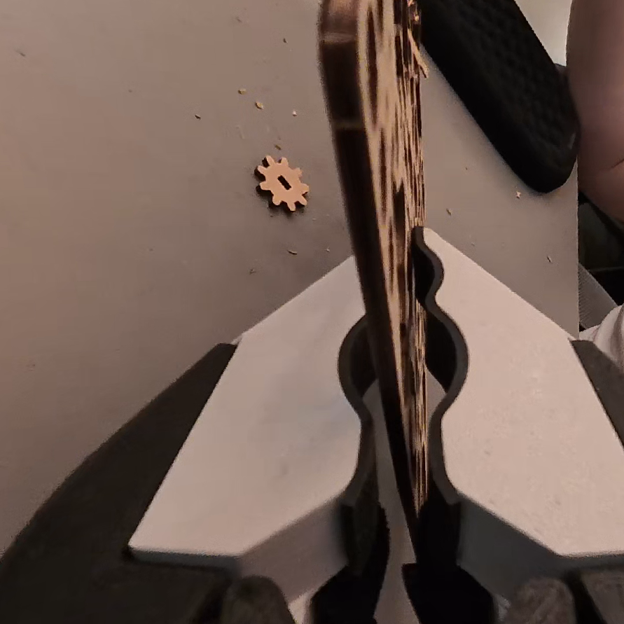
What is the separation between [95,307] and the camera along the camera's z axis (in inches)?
6.59

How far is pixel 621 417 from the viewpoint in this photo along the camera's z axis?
7.5 cm

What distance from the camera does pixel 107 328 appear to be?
16.7 centimetres

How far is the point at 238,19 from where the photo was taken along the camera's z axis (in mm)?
233

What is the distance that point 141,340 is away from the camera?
0.17m

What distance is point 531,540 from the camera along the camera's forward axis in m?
0.06

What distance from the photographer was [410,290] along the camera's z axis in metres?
0.12
